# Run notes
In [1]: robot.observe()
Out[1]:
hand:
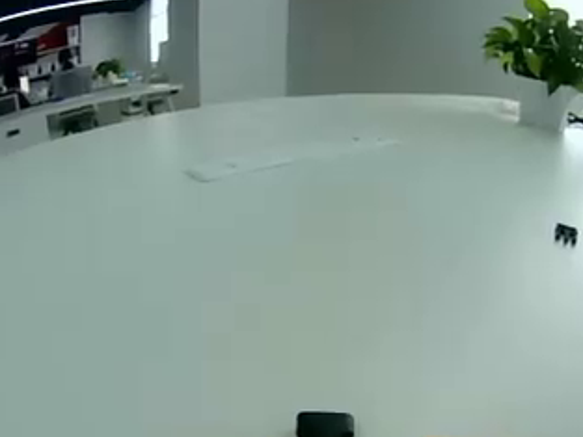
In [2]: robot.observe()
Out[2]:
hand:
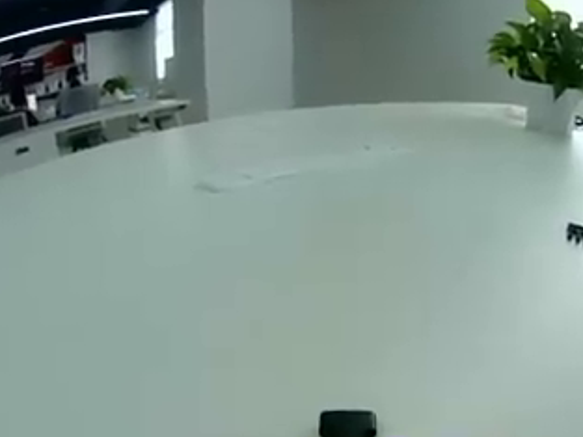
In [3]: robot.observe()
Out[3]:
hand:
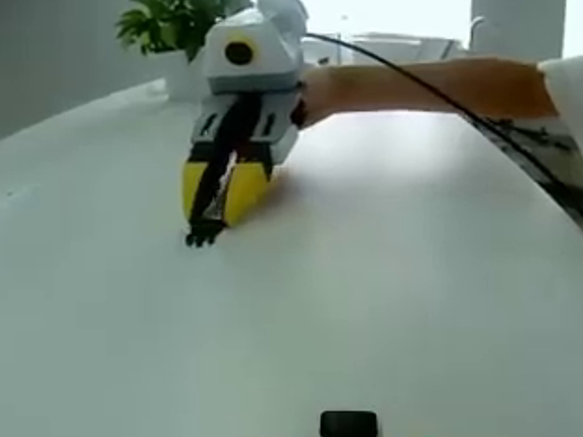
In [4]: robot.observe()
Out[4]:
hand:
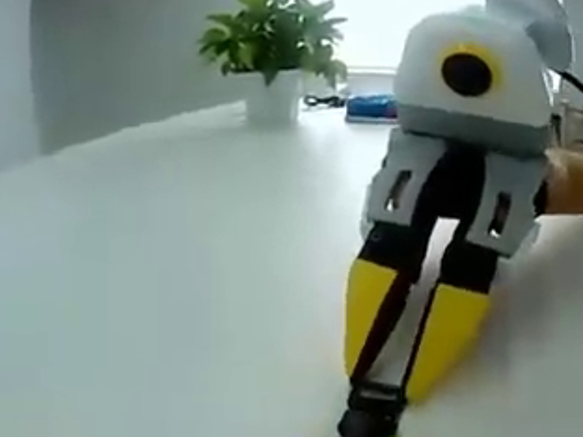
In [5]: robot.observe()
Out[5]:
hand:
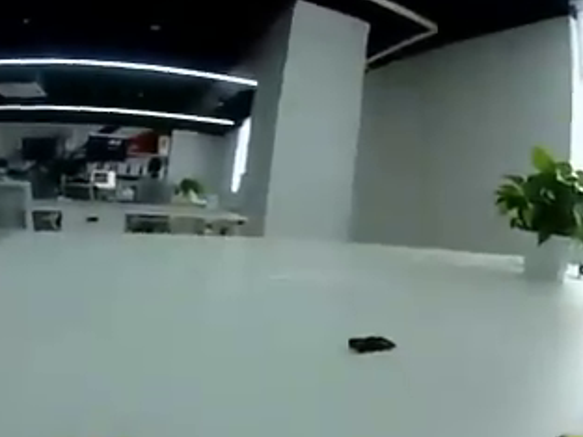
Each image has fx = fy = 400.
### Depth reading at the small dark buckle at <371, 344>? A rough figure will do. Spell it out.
Thirty-four centimetres

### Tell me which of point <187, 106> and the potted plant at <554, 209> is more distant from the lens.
Point <187, 106>

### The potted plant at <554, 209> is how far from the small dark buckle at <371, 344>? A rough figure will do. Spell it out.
Eighty-two centimetres

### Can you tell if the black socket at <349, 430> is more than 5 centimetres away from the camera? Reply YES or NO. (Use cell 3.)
YES

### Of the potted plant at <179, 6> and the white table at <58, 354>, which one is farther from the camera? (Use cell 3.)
The potted plant

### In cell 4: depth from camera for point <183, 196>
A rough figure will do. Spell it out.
Forty-three centimetres

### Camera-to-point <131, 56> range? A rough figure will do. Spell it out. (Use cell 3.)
Two hundred twenty-three centimetres

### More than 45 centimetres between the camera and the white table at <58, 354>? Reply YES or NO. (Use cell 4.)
NO

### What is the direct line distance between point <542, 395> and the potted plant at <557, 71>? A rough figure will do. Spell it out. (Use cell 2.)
Ninety-one centimetres

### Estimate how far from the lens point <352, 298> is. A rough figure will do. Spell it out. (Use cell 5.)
Fifty-four centimetres

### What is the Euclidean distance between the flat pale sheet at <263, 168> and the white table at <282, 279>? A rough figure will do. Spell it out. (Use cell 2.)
Twenty-seven centimetres

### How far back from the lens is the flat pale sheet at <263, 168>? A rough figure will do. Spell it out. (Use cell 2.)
Forty-nine centimetres

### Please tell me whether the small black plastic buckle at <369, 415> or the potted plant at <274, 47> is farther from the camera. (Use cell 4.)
The potted plant

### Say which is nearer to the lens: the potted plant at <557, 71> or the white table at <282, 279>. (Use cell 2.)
The white table

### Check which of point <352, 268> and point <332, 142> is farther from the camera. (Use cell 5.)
Point <332, 142>

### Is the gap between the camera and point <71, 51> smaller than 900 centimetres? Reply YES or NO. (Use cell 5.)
YES

